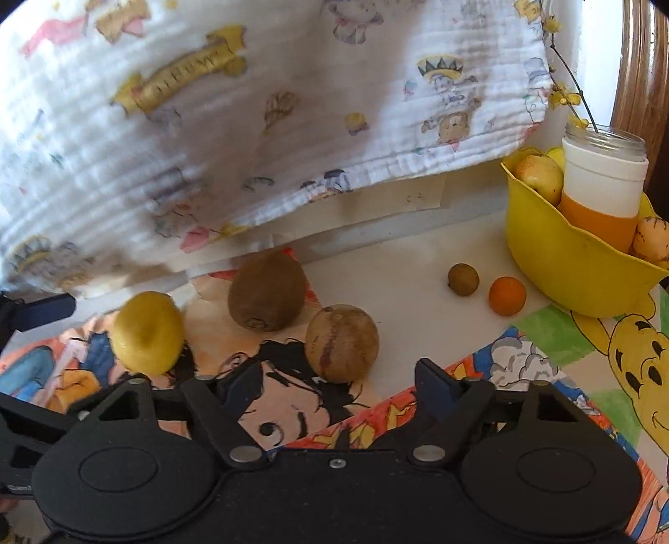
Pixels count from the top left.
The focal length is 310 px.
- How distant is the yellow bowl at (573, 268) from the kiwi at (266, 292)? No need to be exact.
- 23 cm.
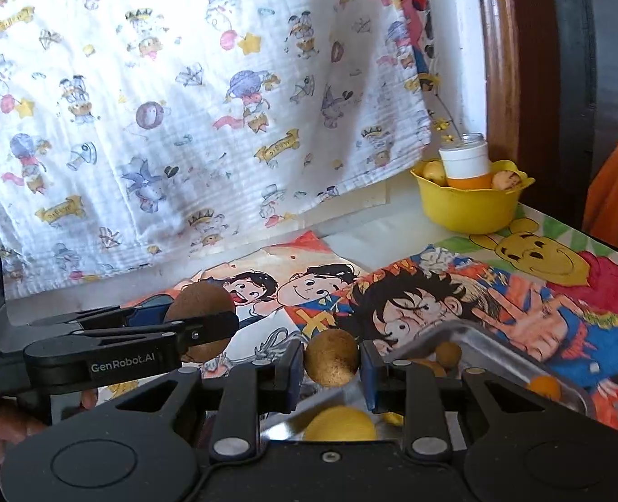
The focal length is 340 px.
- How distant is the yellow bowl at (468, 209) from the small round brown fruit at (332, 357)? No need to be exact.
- 45 cm.
